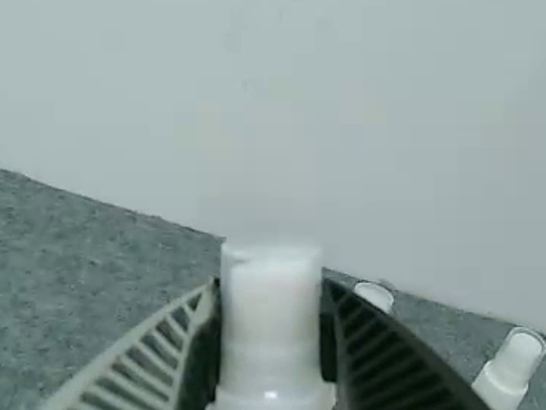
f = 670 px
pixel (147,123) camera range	537 mm.
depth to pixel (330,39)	495 mm.
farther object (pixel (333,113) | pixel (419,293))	Pixel (419,293).
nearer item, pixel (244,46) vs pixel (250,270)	Pixel (250,270).
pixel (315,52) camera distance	501 mm.
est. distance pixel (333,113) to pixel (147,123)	148 mm.
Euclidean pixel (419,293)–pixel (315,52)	258 mm.
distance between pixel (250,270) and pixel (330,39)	399 mm.
